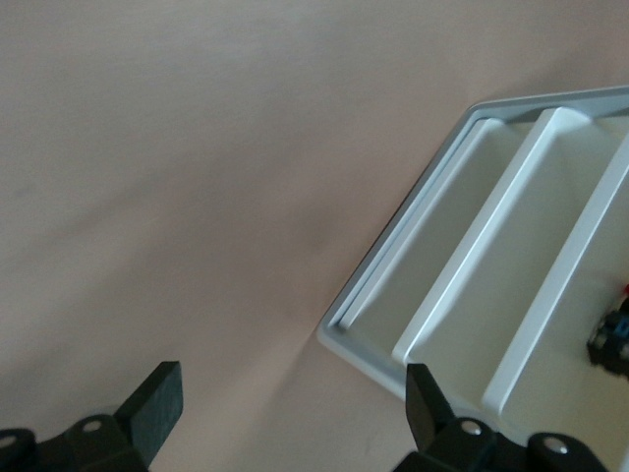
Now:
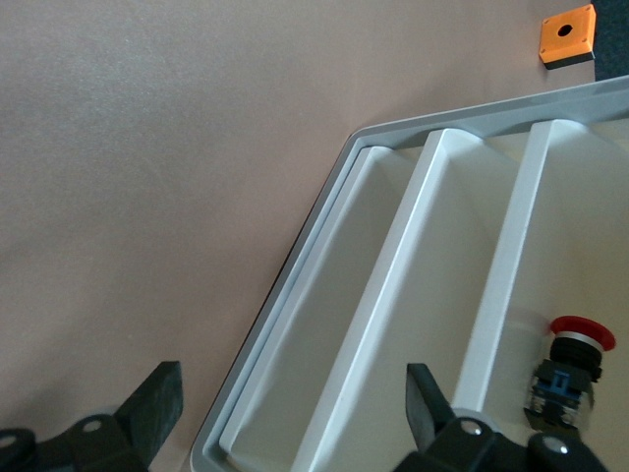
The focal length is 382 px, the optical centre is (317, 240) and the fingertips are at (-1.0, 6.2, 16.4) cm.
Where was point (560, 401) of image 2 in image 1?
[621, 341]
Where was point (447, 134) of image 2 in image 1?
[559, 113]
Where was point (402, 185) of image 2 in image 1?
[509, 156]
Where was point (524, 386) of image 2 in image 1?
[590, 327]
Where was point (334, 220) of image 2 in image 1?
[444, 179]
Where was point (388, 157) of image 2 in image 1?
[501, 130]
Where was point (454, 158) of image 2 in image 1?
[561, 135]
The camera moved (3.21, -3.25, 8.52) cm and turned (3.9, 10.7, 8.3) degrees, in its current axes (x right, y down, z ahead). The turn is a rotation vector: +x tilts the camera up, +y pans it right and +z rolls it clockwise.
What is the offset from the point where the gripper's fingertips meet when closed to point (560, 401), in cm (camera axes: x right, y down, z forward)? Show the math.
In image 1: (621, 341)
Lens distortion: small
Without the rotation = (621, 341) rotated by (-3.9, -10.7, -8.3) degrees = (534, 320)
Shift in y = 320 − 401 = -81 px
Pixels from centre = 320 − 240 = 80 px
Depth = (focal length × move down − pixels from centre × move ahead) ÷ shift = (382 × (-3.25) − 80 × 8.52) ÷ (-81) = (-1241.5 − 681.6) ÷ (-81) = -1923.1 ÷ (-81) = 23.7 cm
Right of the camera ≈ 15.3 cm
Down from the camera ≈ 10.1 cm
From the fingertips = (right, down, depth) − fingertips = (15.3, 10.1, 23.7) − (-1.0, 6.2, 16.4) = (16.3, 3.9, 7.3) cm
Would the fingertips close on that exact spot? no
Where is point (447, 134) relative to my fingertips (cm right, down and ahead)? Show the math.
In image 1: (559, 113)
Lens distortion: small
Without the rotation = (559, 113) rotated by (-3.9, -10.7, -8.3) degrees = (449, 126)
Shift in y = 126 − 134 = -8 px, too small to triangulate
Estimated depth ≈ 26.0 cm
Right of the camera = (x − centre x) × depth ÷ focal length = (447 − 317) × 26.0 ÷ 382 = 8.8 cm
Down from the camera = (y − centre y) × depth ÷ focal length = (134 − 240) × 26.0 ÷ 382 = -7.2 cm
From the fingertips = (right, down, depth) − fingertips = (8.8, -7.2, 26.0) − (-1.0, 6.2, 16.4) = (9.8, -13.4, 9.6) cm
Would the fingertips close on that exact spot? no
